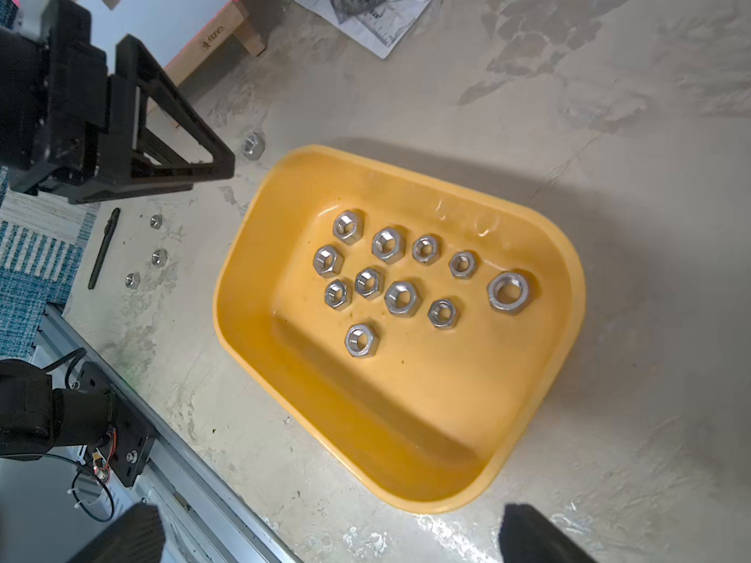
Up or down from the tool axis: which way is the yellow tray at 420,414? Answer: down
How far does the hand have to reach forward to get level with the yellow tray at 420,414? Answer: about 14.5 centimeters
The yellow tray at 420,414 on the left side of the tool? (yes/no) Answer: no
